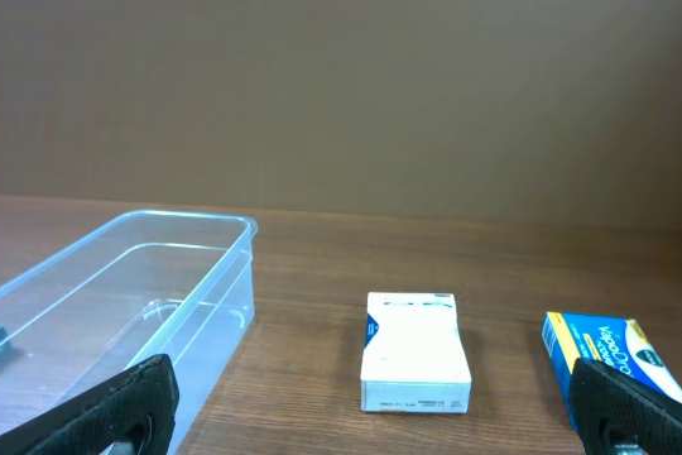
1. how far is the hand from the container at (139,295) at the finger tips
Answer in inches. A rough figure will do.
15 inches
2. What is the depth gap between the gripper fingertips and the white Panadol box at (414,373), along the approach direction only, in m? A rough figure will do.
0.15 metres
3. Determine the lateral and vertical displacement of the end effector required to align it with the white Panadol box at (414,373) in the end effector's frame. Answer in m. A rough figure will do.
right 0.02 metres and down 0.15 metres
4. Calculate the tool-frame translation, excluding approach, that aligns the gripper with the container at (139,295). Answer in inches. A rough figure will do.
left 9 inches and down 6 inches
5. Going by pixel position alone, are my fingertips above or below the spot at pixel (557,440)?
above
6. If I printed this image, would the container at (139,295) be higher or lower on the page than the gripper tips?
higher
